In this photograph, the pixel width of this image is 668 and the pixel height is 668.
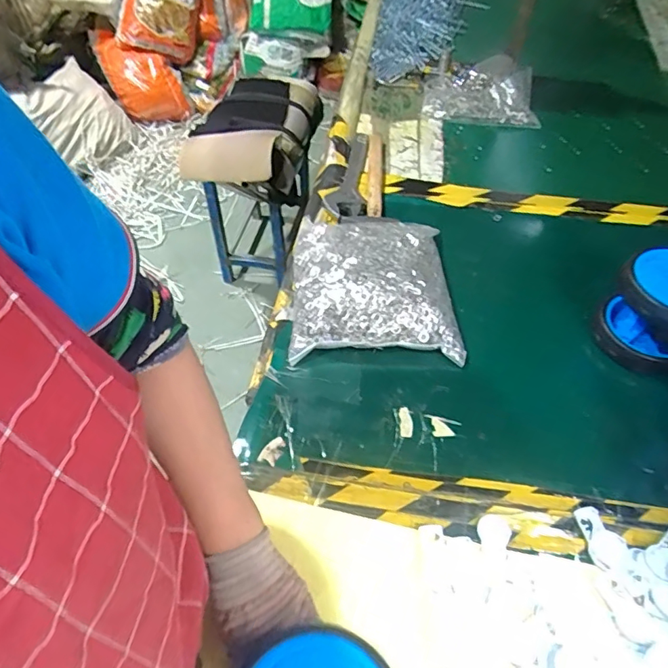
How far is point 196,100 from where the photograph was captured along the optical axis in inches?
89.92

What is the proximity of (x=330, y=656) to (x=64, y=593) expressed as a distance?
0.248 metres

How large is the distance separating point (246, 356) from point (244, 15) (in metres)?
1.748

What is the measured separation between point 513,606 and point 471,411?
0.223 meters

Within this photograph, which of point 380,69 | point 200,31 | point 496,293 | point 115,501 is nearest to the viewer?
point 115,501

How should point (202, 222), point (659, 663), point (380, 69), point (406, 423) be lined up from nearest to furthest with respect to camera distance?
point (659, 663) < point (406, 423) < point (380, 69) < point (202, 222)

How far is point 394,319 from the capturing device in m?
0.681

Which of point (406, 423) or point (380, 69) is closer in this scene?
point (406, 423)

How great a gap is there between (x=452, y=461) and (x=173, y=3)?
235.5 centimetres

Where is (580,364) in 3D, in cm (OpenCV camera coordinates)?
(35.5, 4.3, 72.9)

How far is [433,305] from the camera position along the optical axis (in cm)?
69.4

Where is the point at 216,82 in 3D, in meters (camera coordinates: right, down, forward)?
(-0.535, -1.146, 2.309)

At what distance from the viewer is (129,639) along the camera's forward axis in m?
0.243

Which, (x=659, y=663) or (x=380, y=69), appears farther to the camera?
(x=380, y=69)

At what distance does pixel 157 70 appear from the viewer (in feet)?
7.199

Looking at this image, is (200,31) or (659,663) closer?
(659,663)

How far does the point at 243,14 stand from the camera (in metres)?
2.352

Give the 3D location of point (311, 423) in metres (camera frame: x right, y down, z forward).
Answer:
(-0.027, 0.110, 0.629)

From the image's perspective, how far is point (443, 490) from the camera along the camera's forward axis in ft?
1.901

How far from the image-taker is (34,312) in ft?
0.670

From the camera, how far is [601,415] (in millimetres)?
677

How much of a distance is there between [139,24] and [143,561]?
8.220 feet

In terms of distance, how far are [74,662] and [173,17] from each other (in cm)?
253.5
